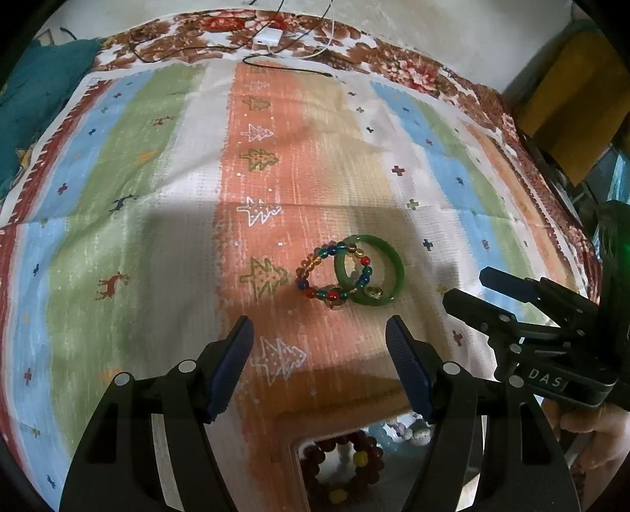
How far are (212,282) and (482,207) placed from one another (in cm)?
43.3

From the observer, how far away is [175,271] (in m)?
0.176

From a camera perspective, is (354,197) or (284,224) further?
(354,197)

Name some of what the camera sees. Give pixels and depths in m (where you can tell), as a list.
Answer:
- cloth (157, 189): 0.194 m
- multicoloured bead bracelet (333, 271)
- green bangle (399, 270)

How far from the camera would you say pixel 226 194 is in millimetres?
220

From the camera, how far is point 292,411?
156 mm

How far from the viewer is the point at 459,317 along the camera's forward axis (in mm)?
136

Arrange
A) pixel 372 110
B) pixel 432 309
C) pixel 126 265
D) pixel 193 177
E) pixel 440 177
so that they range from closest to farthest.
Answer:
pixel 126 265, pixel 193 177, pixel 432 309, pixel 440 177, pixel 372 110

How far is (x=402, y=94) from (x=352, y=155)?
1.258 feet

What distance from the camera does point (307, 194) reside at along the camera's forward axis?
9.95 inches

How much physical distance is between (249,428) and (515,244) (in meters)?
0.508

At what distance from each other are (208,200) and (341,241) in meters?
0.138

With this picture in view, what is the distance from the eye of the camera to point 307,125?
309 millimetres

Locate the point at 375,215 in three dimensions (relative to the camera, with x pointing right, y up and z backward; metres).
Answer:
(0.063, 0.051, -0.266)

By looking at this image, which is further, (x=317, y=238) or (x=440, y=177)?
(x=440, y=177)

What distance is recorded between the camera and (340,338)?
0.195 meters

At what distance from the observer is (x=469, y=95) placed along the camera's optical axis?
0.663 meters

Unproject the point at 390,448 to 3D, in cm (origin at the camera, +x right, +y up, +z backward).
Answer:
(6.2, -16.4, -15.7)
